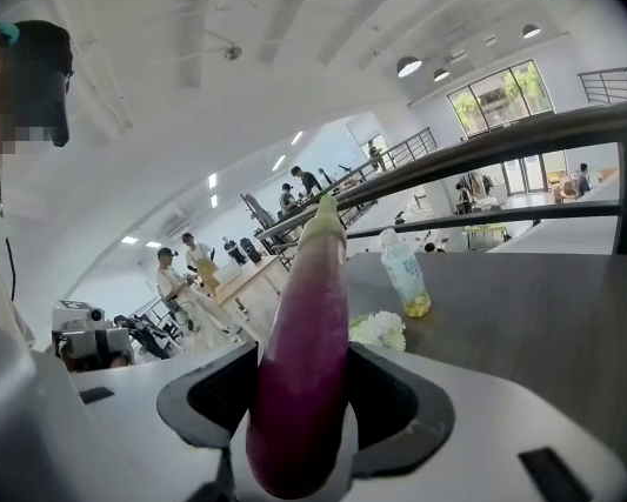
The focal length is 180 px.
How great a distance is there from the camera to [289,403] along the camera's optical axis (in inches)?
2.64

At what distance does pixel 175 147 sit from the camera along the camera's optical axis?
1861mm

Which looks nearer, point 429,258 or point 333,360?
point 333,360

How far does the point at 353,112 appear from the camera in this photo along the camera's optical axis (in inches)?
144.41

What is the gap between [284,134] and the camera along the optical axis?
9.123 feet

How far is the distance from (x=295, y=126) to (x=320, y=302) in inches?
143.42

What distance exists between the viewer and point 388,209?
3.692 m

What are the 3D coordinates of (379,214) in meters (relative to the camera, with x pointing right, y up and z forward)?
(1.360, 0.757, 3.562)

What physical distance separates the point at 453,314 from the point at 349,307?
29.1cm

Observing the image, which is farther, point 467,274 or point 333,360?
point 467,274

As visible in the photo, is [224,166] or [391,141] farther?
[391,141]

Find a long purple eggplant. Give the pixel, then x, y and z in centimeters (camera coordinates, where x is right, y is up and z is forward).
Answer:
(309,352), at (-0.1, -4.9, 7.9)

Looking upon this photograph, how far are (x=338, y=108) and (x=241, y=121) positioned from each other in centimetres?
229.3

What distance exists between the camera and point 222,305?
5.244ft

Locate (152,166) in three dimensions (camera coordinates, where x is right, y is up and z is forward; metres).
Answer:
(-2.087, 1.147, 1.710)

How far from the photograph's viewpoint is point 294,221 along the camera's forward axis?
1.339 meters

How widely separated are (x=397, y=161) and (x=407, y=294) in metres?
5.468

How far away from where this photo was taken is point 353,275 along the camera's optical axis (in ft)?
2.229
